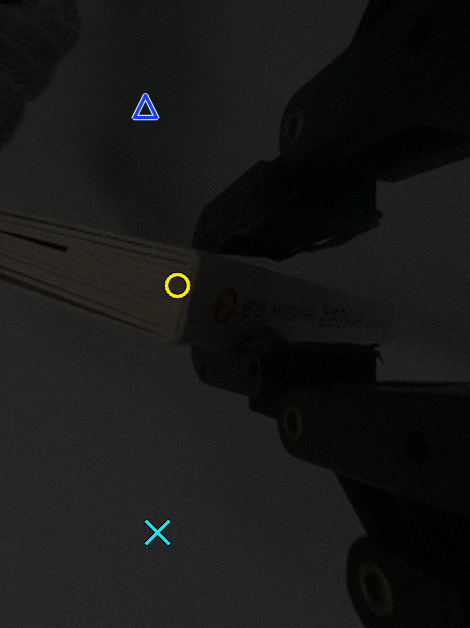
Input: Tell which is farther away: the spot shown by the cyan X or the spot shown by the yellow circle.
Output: The spot shown by the cyan X.
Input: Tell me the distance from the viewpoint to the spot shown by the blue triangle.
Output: About 26 cm.
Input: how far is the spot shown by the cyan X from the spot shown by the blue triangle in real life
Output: About 25 cm.
